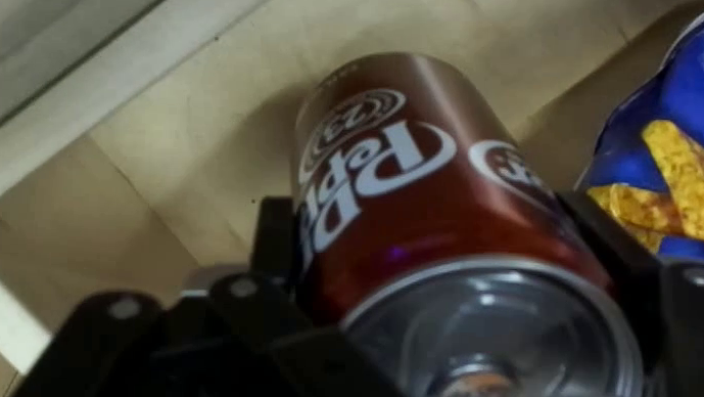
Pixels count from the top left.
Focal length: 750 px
**Given the spot at pixel (x=219, y=124) and the spot at pixel (x=233, y=310), return the one farther from the camera.**
The spot at pixel (x=219, y=124)

**Say the depth of the spot at pixel (x=572, y=72). Don't use digits.**
Twenty-five centimetres

**Estimate depth: the spot at pixel (x=7, y=389). Don't use digits.**
Eighty-six centimetres

**How far does the spot at pixel (x=560, y=141) lie from the point of view of this shot? Don't use digits.**
Twenty-six centimetres

